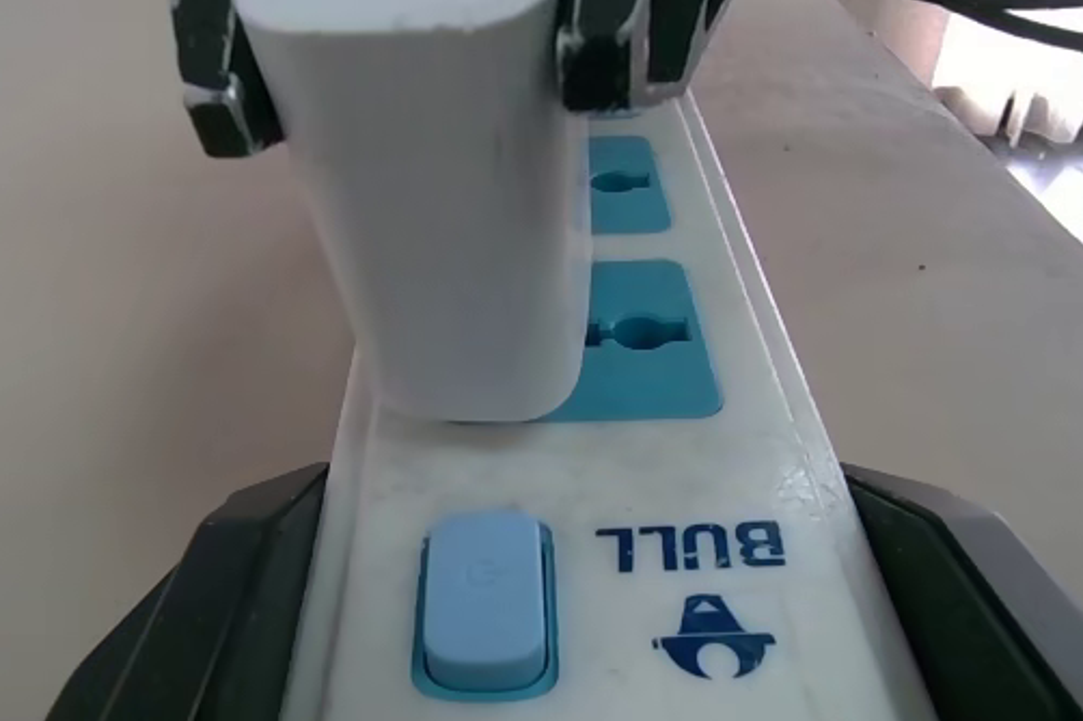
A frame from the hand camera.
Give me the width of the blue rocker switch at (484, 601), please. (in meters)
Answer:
0.012
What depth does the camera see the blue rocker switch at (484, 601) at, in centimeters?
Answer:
7.7
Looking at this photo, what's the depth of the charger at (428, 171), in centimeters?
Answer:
6.3
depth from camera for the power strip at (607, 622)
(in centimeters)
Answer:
7.8
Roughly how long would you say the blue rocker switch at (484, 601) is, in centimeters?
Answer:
1.7
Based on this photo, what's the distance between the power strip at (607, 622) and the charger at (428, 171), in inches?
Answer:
1.7
